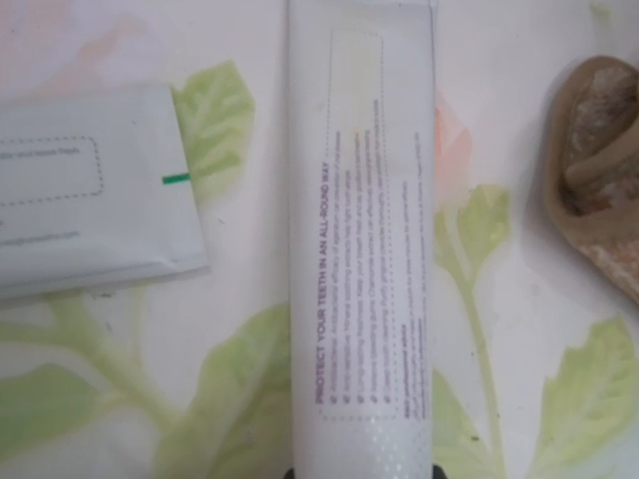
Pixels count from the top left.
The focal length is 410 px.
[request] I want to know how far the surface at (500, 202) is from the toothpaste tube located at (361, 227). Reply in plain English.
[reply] The vector from the surface at (500, 202) to the toothpaste tube located at (361, 227) has a length of 0.050 metres.
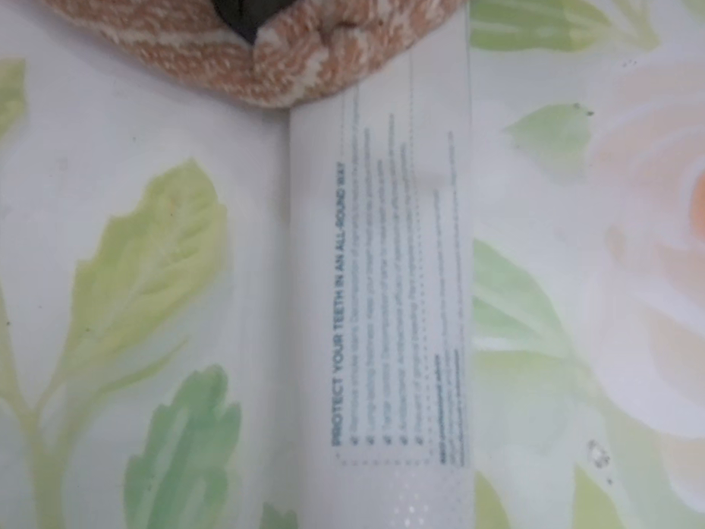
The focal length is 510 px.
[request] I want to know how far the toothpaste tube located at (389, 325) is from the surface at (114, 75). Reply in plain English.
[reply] The vector from the toothpaste tube located at (389, 325) to the surface at (114, 75) has a length of 0.097 metres.
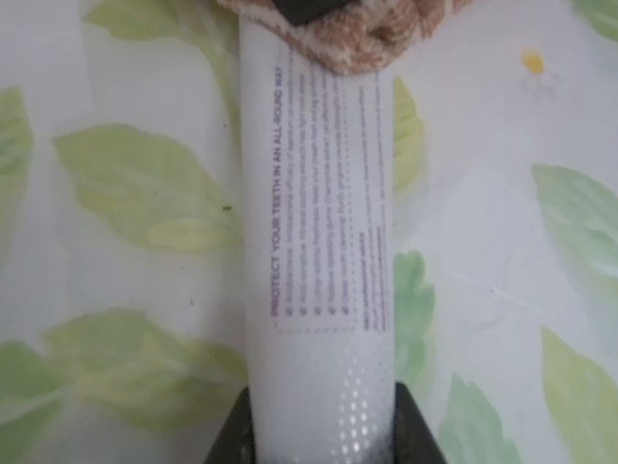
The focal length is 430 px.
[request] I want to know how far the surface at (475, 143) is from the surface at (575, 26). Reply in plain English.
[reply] The vector from the surface at (475, 143) to the surface at (575, 26) has a length of 0.059 metres.
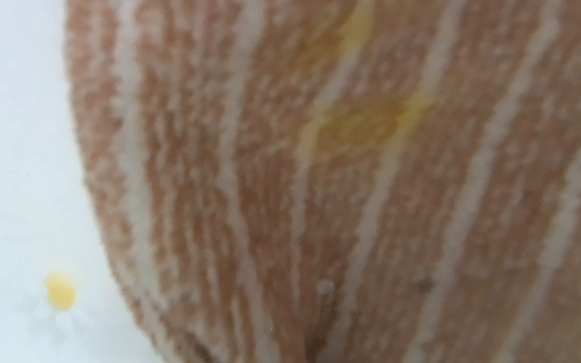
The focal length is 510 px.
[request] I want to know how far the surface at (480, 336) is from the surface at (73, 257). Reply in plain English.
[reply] The vector from the surface at (480, 336) to the surface at (73, 257) has a length of 0.086 metres.
